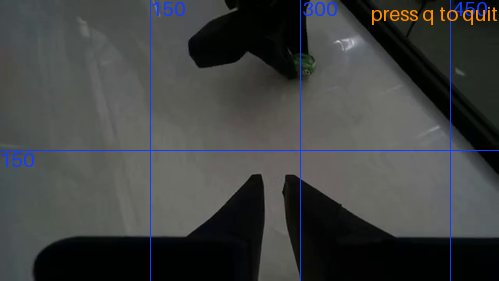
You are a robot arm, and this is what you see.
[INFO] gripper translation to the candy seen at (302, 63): right 5 centimeters, then up 4 centimeters, then forward 20 centimeters
